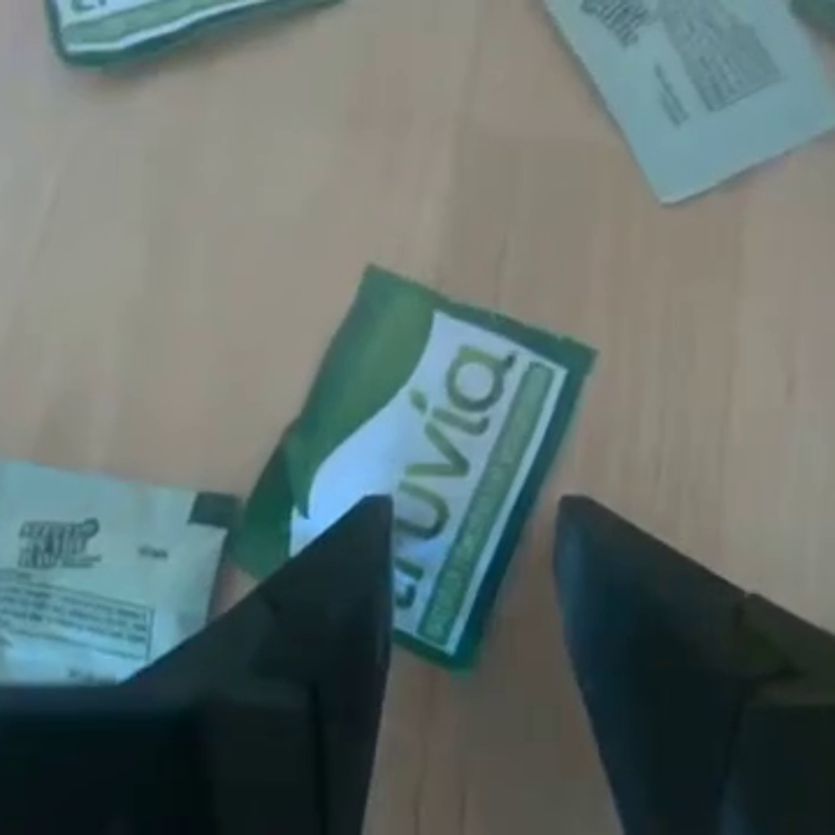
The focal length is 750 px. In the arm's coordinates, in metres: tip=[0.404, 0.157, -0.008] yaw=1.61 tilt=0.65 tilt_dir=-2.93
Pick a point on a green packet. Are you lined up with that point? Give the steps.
Green packet: pixel (411, 465)
Where the gripper would land if lowered vertically: (487, 544)
Gap right in the picture ≈ -0.012 m
Gap up in the picture ≈ 0.011 m
Picture right, in the arm's axes = (cos(yaw), sin(yaw)) = (cos(1.61), sin(1.61)) = (-0.039, 0.999)
Picture up, in the arm's axes = (-sin(yaw), cos(yaw)) = (-0.999, -0.039)
Move = gap right × picture right + gap up × picture up = -0.012 × (-0.039, 0.999) + 0.011 × (-0.999, -0.039) = (-0.011, -0.012) m
Target = tip + move = (0.404, 0.157) + (-0.011, -0.012) = (0.393, 0.145) m
Length of the move = √((-0.011)² + (-0.012)²) = 0.016 m
Lined up (within 0.02 m)? 0.016 < 0.02, so yes
